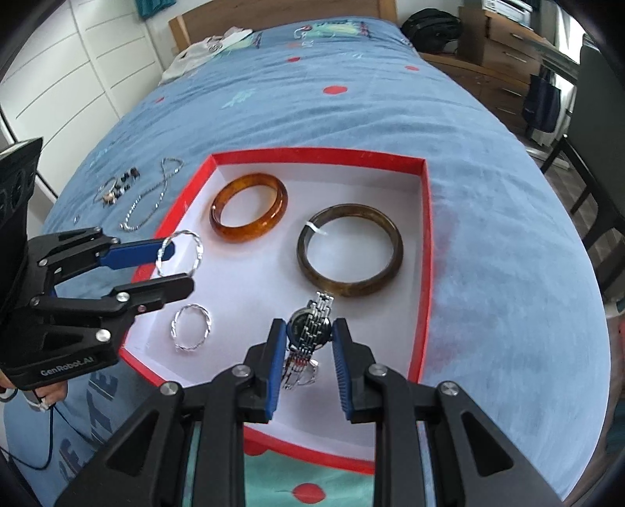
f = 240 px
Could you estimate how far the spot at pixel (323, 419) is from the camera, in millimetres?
118 millimetres
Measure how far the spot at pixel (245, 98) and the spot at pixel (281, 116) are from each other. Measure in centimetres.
16.3 centimetres
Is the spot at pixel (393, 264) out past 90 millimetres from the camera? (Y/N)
Y
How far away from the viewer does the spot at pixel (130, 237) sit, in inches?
8.7 inches
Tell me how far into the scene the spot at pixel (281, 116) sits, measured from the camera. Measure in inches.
11.8 inches
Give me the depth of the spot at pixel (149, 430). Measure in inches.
1.8 inches
